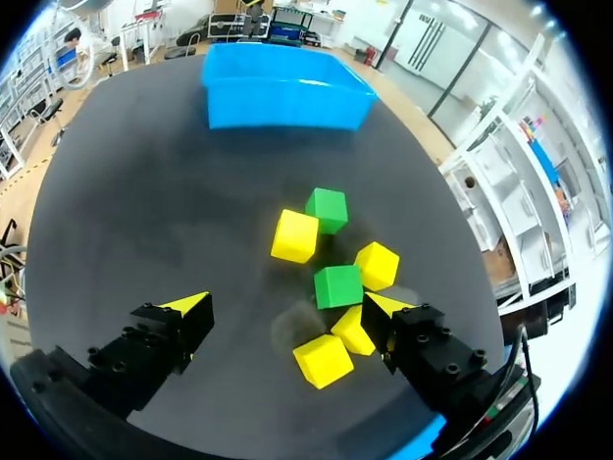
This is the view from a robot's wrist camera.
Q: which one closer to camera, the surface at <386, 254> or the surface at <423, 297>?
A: The surface at <386, 254> sits closer.
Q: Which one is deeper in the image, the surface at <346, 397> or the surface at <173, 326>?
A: The surface at <346, 397>.
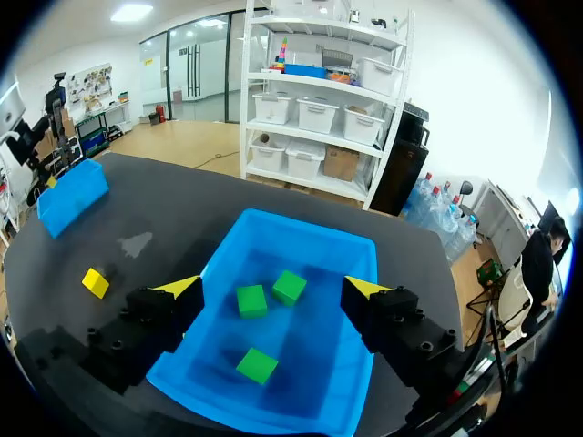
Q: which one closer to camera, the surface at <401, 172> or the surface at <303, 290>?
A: The surface at <303, 290> sits closer.
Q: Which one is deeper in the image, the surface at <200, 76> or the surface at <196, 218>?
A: The surface at <200, 76>.
